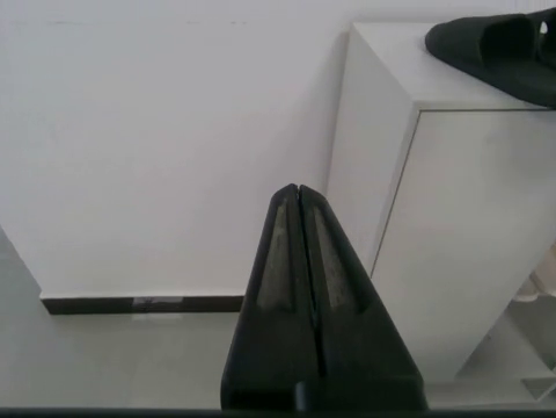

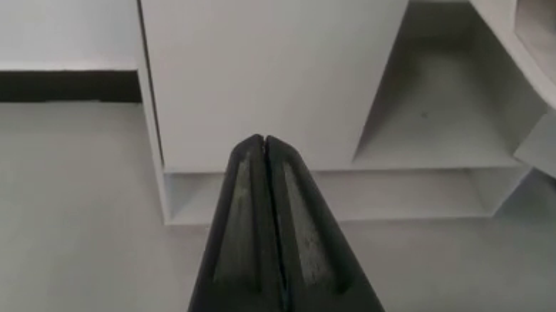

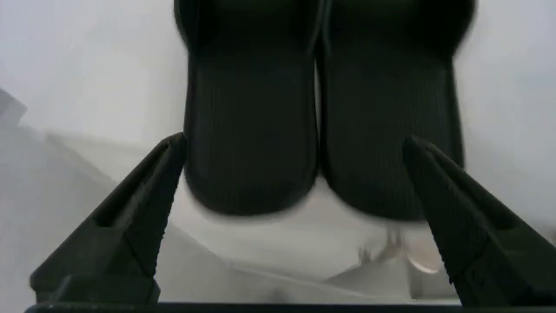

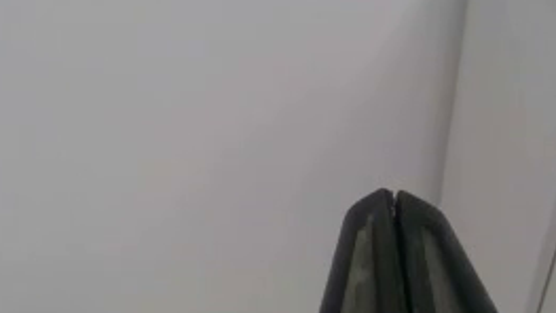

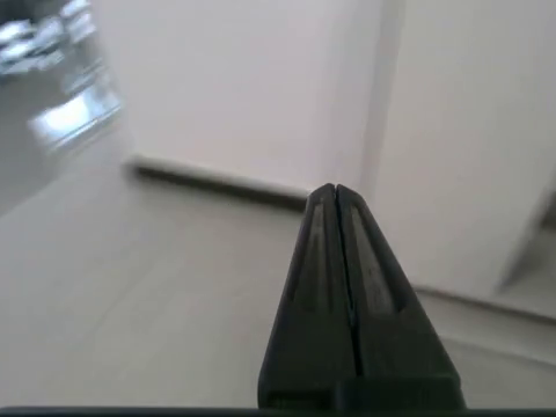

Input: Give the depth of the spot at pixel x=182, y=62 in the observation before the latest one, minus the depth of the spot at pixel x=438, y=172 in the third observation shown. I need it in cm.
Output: 34.0 centimeters
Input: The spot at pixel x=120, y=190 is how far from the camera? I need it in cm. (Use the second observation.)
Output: about 47.0 centimeters
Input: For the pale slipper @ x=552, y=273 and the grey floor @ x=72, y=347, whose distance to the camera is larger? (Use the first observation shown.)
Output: the grey floor
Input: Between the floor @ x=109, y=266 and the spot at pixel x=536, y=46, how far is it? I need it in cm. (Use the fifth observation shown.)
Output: about 59.1 centimeters
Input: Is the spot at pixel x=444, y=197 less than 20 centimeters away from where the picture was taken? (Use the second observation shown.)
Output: no
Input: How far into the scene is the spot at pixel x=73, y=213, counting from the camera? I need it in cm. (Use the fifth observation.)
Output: about 68.4 centimeters
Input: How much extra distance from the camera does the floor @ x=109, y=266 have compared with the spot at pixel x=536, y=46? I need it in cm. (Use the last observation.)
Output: about 32.5 centimeters
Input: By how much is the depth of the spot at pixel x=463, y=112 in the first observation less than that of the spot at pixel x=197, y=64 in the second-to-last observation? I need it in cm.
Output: 17.9 centimeters
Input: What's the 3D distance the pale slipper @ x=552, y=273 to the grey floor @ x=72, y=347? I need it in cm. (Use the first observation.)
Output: about 70.2 centimeters
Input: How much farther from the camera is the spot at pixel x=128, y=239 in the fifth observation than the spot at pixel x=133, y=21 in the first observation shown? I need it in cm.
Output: 26.5 centimeters
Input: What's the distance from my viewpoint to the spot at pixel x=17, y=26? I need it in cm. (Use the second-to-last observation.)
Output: about 43.1 centimeters
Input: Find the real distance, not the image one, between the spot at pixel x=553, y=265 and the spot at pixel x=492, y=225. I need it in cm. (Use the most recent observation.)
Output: about 15.5 centimeters
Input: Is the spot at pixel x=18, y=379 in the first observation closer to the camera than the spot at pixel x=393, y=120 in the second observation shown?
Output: no
